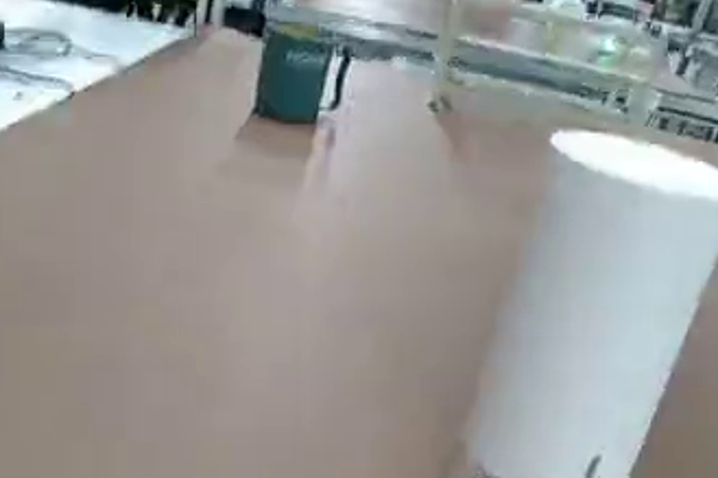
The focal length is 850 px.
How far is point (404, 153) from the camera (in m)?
0.971
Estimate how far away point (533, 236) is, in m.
0.271
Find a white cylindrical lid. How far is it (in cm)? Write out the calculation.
Position in the image: (636, 219)
Opposite edges: (512, 296), (679, 346)
Apparent span = √((679 − 512)² + (346 − 296)²) = 174 px
True span ≈ 5.4 cm
Depth = focal length × true span / apparent span = 850 × 5.4 / 174 = 26.4 cm
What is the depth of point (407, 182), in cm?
85.9
